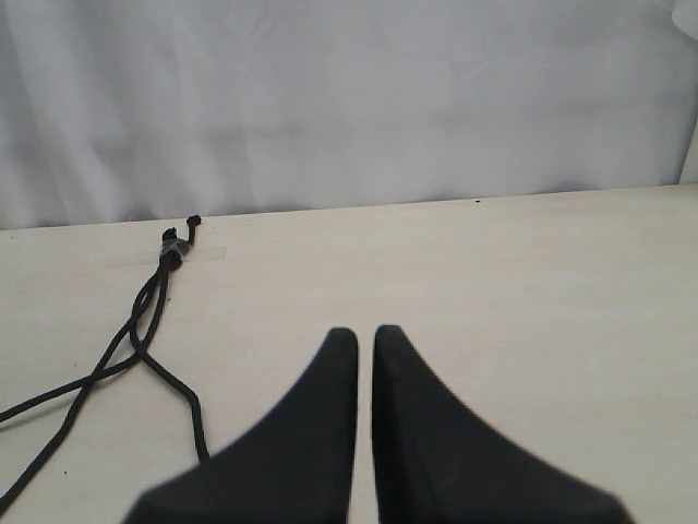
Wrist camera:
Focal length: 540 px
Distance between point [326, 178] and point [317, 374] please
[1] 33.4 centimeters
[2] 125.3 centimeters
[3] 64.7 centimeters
[3] 64.7 centimeters
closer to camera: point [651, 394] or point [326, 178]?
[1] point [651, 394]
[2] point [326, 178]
[1] point [651, 394]
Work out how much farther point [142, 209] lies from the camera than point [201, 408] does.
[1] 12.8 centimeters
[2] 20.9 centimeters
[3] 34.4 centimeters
[3] 34.4 centimeters
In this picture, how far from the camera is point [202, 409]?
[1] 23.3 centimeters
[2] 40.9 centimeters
[2] 40.9 centimeters
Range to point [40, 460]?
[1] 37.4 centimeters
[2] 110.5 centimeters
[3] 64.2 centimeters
[1] 37.4 centimeters
